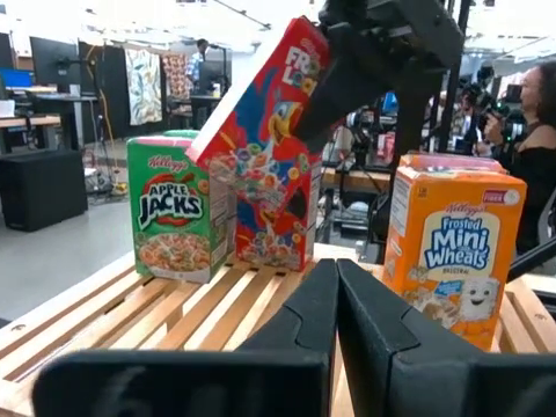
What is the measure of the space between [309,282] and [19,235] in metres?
3.543

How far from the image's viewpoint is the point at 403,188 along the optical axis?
0.243 meters

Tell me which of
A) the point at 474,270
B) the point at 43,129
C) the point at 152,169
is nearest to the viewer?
the point at 474,270

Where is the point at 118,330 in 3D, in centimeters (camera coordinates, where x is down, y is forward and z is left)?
(8.9, 28.0, 11.5)

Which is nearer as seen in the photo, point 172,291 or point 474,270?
point 474,270

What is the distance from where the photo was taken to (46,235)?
3.022m

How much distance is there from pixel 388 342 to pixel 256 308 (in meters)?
0.258

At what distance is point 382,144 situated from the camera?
198.7 centimetres

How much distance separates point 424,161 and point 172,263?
228mm

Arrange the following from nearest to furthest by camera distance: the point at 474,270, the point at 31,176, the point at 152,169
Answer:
1. the point at 474,270
2. the point at 152,169
3. the point at 31,176

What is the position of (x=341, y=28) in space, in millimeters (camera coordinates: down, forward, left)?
(-113, 233, -40)

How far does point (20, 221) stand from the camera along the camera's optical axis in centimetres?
305.7

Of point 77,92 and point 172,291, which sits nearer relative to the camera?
point 172,291

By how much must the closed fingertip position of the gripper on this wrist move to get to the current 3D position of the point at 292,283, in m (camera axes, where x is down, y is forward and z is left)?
(0.050, 0.242, 0.004)

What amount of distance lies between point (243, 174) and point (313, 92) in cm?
7.6

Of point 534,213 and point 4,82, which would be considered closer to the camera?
point 534,213

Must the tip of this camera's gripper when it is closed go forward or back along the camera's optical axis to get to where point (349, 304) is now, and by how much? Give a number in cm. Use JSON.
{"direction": "back", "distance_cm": 2.5}

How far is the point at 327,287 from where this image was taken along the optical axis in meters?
0.083

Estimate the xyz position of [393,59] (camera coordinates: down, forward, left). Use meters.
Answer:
(-0.099, 0.244, -0.077)

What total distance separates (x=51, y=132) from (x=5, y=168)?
0.900 m

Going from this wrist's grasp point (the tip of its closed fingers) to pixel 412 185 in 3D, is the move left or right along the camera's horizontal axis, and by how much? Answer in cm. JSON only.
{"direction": "right", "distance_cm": 6.6}

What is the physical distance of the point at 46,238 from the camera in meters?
2.973

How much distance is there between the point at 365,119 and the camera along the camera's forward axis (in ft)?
6.035

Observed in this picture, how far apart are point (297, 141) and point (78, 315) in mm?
210

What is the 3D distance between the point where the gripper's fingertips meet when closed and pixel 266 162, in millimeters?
174

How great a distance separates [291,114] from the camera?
26.4 centimetres

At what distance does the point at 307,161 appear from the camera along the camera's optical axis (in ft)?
0.919
